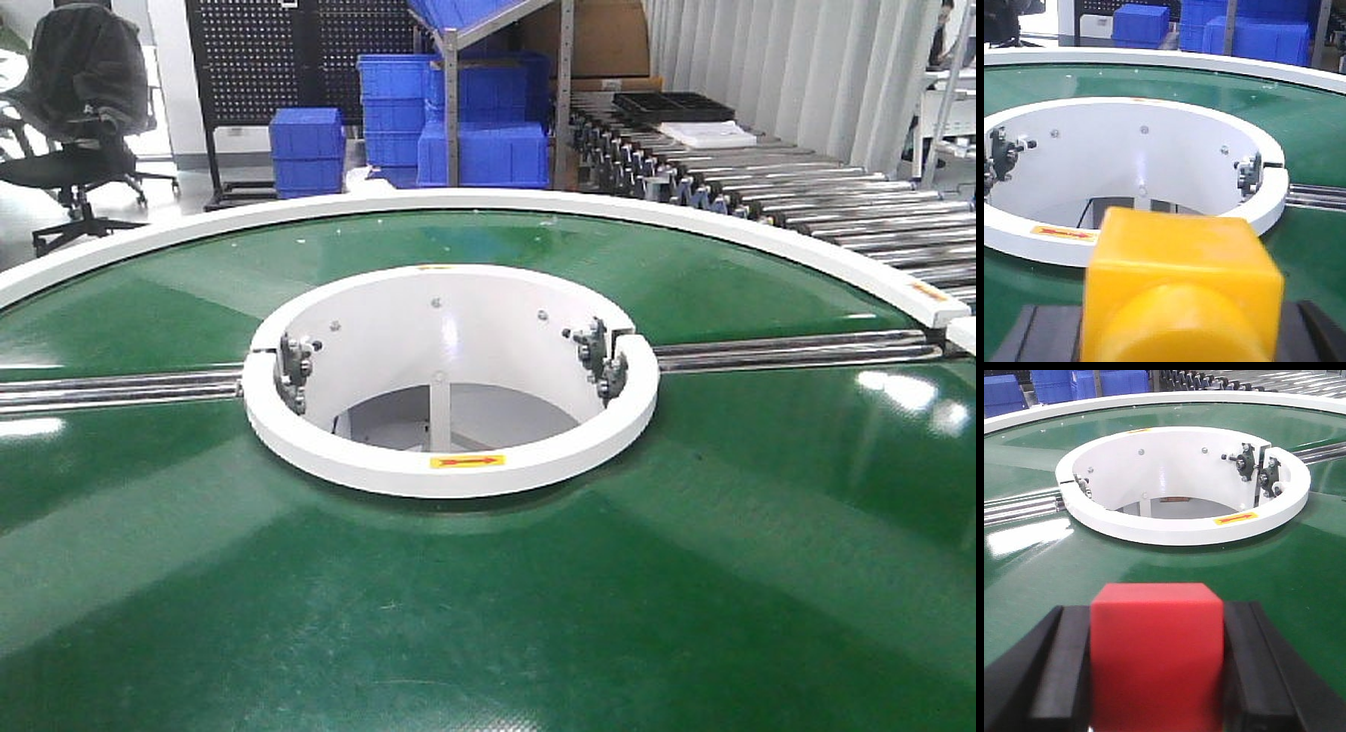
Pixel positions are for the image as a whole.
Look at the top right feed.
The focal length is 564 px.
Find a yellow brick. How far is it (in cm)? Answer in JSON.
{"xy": [1185, 282], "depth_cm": 9.5}
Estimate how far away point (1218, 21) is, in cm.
260.4
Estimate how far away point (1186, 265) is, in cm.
9.7
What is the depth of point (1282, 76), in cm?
162.3
